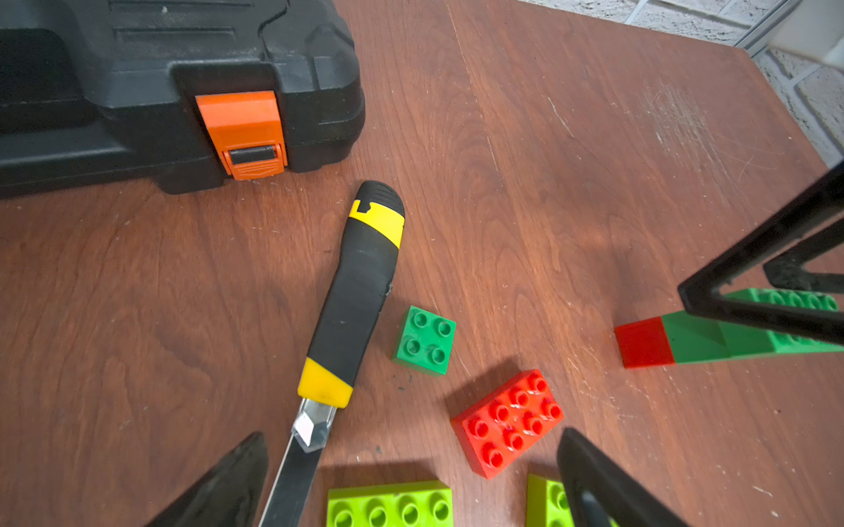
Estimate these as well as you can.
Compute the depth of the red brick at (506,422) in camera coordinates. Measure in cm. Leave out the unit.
17.3
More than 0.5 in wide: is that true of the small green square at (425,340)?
Yep.
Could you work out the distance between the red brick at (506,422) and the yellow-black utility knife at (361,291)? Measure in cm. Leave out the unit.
11.2
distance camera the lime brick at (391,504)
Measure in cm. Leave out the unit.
14.7
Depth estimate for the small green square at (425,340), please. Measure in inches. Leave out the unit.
7.1
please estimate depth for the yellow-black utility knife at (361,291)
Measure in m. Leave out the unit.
0.182
